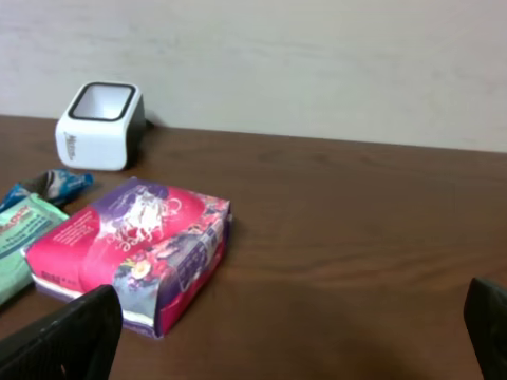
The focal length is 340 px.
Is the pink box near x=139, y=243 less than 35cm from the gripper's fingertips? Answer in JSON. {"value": true}
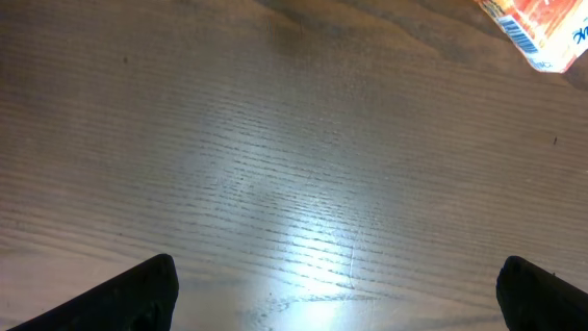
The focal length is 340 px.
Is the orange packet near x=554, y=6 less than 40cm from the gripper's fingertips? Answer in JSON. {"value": true}
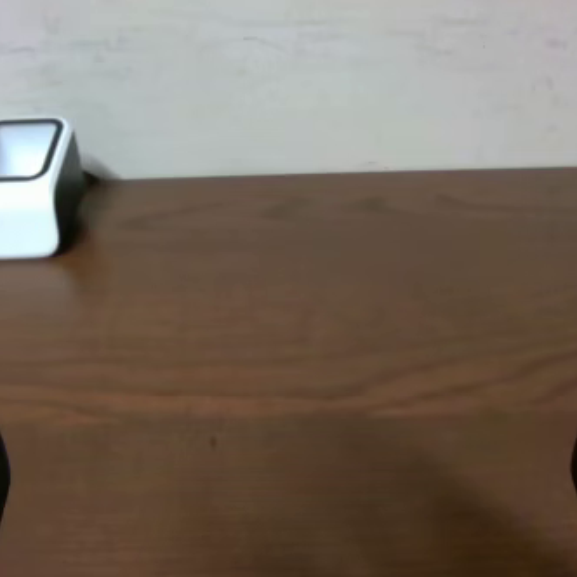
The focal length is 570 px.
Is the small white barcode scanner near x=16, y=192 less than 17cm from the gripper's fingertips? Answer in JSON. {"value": false}
